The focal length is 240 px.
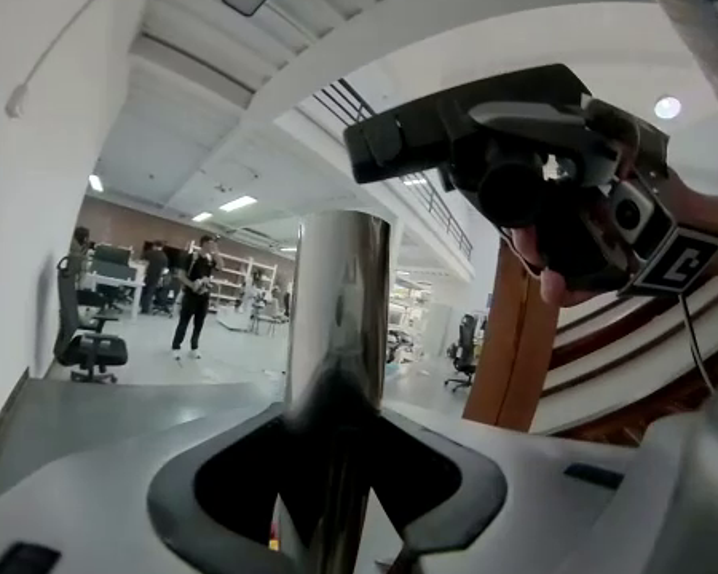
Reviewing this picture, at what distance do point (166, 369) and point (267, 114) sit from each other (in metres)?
2.832

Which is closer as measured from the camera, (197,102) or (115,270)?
(197,102)

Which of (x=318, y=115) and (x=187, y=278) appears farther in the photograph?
(x=187, y=278)

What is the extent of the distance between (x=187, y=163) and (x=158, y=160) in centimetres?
56.3

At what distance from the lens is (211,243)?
2.892m

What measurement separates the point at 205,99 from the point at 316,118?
1.168 metres

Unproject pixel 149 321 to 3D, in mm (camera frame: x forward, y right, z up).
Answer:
(3436, -3842, -663)

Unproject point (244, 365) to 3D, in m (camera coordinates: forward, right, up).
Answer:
(2.985, -1.544, -1.106)

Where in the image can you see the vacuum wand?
(339, 354)

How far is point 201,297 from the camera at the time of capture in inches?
107.28

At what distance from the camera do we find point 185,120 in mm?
2009

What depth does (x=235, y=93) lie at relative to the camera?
62.13 inches

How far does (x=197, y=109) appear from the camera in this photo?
1842 millimetres

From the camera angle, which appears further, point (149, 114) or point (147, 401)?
point (149, 114)

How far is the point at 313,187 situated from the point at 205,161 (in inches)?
65.35

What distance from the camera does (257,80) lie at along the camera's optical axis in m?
1.550

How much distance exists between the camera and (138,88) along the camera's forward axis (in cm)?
137.5

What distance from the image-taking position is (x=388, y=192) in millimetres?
3355
